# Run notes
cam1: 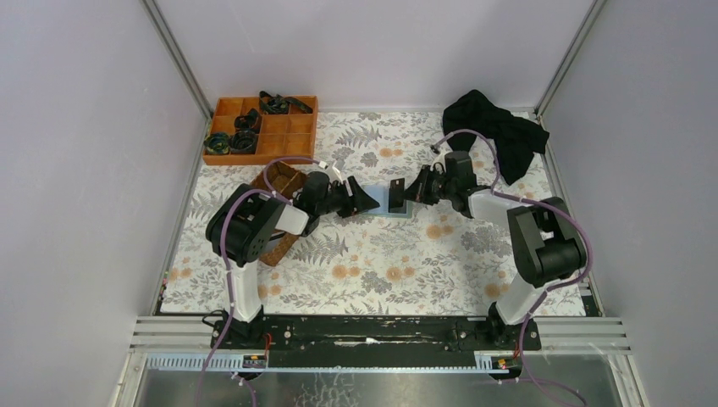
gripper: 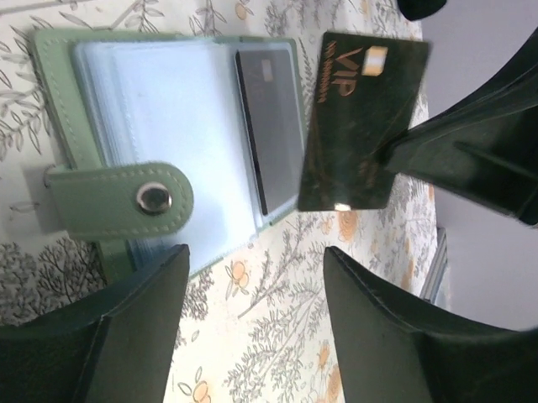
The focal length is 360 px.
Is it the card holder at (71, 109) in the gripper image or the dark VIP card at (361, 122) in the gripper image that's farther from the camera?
dark VIP card
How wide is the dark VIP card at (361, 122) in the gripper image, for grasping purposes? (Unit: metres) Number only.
0.046
